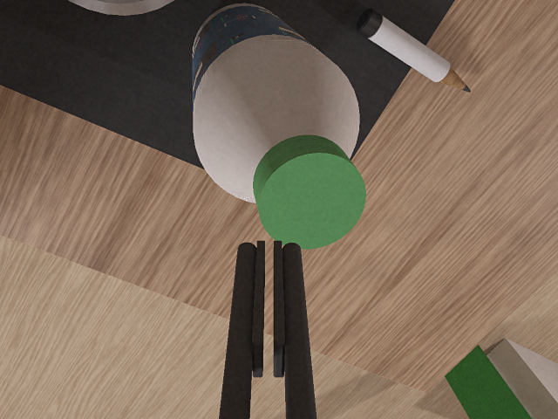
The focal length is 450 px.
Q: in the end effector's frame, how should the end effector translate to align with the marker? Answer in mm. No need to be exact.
right 85 mm, up 5 mm
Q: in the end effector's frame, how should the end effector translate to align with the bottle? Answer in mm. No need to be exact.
right 0 mm, up 19 mm
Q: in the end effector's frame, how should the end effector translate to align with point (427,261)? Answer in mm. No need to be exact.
right 134 mm, down 176 mm
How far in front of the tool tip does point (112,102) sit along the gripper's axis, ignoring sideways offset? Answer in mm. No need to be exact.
approximately 190 mm
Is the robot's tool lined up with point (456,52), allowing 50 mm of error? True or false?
false
